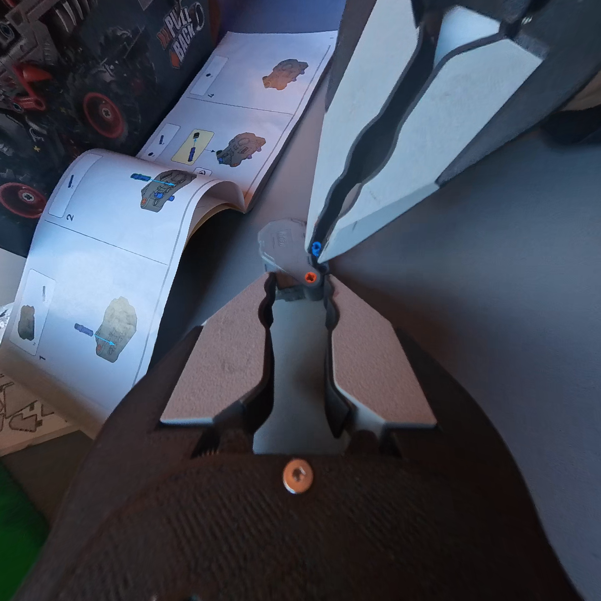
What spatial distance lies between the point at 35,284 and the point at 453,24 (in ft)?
0.889

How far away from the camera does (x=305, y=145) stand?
0.669 ft

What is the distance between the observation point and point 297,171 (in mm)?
197

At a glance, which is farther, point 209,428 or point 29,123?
point 29,123

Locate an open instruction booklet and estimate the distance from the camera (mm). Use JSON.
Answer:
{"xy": [107, 259], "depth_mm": 158}

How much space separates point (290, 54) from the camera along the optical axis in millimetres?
237

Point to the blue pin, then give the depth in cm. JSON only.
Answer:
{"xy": [315, 248], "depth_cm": 13.8}

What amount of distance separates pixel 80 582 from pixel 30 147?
0.236m

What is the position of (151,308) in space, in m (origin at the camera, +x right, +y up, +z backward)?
(-0.087, -0.005, -0.147)

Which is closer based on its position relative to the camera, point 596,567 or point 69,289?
point 596,567

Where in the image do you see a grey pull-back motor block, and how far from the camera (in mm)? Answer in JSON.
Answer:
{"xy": [286, 247], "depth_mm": 150}

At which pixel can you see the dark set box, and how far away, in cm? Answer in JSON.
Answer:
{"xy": [81, 81], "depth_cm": 17.4}

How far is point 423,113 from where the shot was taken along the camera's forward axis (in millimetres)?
94

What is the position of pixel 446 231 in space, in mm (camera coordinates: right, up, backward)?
(94, 44, -162)

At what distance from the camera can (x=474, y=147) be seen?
0.089 metres

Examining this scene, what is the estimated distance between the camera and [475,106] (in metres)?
0.086

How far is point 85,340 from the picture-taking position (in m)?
0.161

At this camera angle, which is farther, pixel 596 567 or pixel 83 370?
pixel 83 370

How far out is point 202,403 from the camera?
0.222ft

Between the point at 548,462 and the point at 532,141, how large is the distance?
196mm

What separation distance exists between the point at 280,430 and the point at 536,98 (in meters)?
0.173
